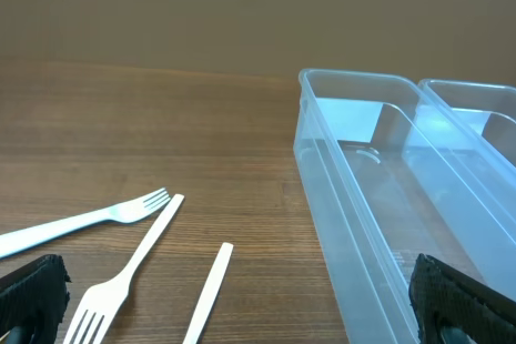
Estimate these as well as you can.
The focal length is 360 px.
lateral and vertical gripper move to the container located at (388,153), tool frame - Right: 19 cm, down: 13 cm
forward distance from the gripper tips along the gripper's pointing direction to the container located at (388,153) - 33 cm
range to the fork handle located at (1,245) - 28 cm
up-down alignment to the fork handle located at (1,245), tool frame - Down: 12 cm
